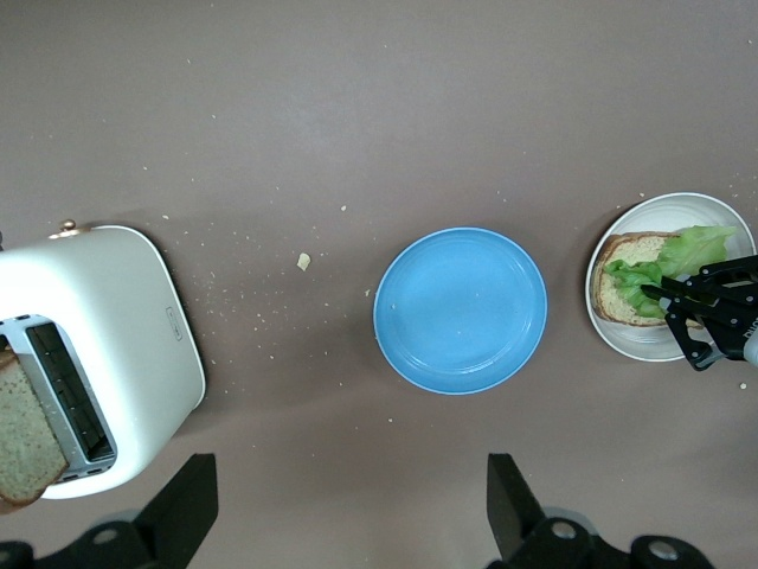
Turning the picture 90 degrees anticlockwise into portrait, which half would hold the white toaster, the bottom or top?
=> Bottom
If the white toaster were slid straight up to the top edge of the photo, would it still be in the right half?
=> No
